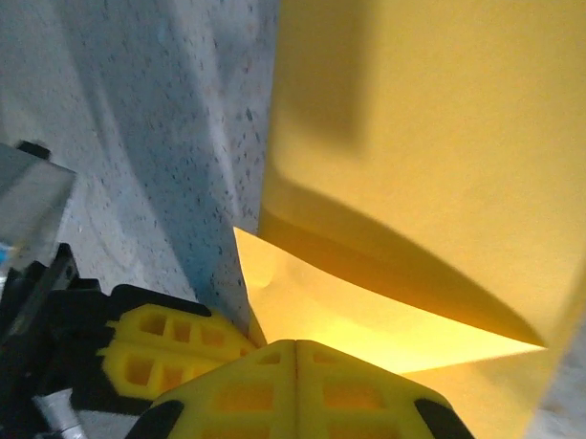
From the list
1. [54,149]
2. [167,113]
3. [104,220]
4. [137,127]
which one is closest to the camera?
[167,113]

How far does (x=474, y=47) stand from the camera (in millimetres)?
84

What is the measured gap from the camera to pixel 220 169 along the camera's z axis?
0.16 metres

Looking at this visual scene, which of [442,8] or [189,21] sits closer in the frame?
[442,8]

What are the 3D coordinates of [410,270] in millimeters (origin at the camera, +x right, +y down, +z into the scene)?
(33, 14, 104)

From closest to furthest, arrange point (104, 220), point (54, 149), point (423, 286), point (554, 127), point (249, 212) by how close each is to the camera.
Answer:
1. point (554, 127)
2. point (423, 286)
3. point (249, 212)
4. point (104, 220)
5. point (54, 149)

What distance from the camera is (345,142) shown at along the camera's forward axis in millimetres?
112

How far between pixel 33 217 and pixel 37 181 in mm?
11

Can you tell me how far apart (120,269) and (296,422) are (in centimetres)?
22.5

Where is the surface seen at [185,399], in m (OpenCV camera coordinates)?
(-0.018, 0.031, 0.064)

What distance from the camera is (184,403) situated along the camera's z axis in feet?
0.21

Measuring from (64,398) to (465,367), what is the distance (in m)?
0.12

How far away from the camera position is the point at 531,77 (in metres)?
0.08

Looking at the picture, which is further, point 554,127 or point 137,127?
point 137,127

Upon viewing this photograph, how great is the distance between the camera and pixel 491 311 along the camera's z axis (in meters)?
0.09

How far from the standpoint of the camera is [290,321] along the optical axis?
5.40 inches

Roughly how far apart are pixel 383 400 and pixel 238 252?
10.2cm

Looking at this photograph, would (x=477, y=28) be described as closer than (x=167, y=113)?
Yes

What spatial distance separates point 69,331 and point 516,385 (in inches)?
5.35

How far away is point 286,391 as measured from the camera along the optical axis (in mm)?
66

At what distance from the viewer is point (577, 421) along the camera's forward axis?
82 mm

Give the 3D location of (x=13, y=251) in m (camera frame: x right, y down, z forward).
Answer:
(-0.064, 0.007, 0.085)

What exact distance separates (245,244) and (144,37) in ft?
0.39
